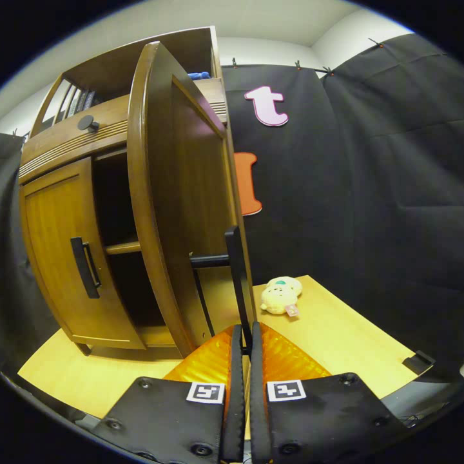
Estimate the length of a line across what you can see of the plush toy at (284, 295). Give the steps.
Physical size ≈ 14.3 cm
Edge pixels: (261, 292), (298, 298)
Size in the image = √((298 - 261)² + (298 - 292)²) = 37 px
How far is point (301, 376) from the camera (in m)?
0.07
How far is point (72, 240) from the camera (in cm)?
30.0
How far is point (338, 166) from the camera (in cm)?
94.0
